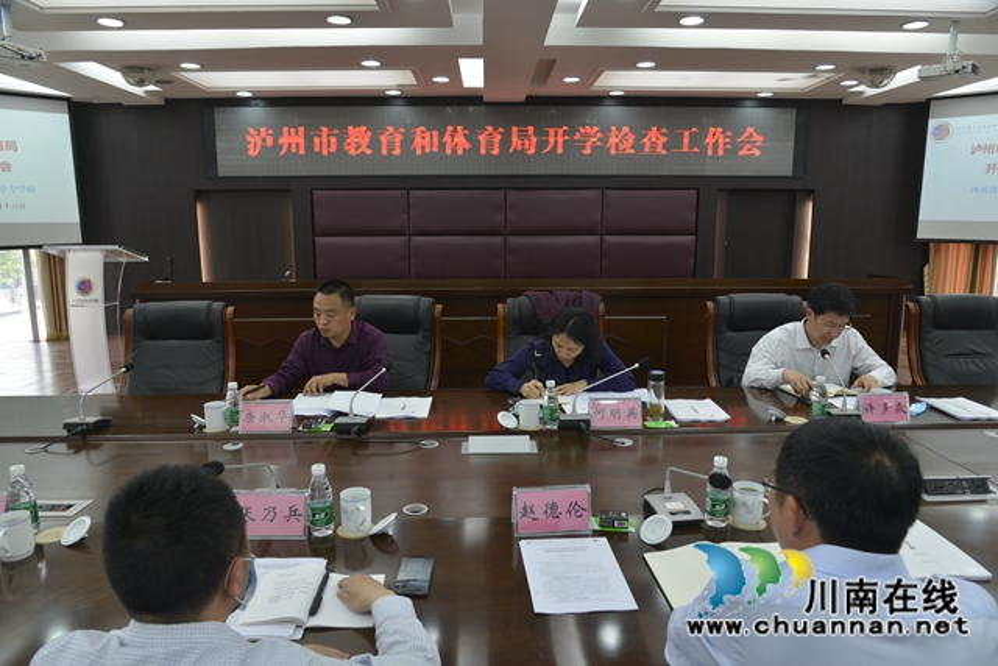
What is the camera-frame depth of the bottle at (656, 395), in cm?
259.8
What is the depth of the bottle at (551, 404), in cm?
250.6
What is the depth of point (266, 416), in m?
2.45
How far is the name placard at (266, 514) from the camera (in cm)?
166.4
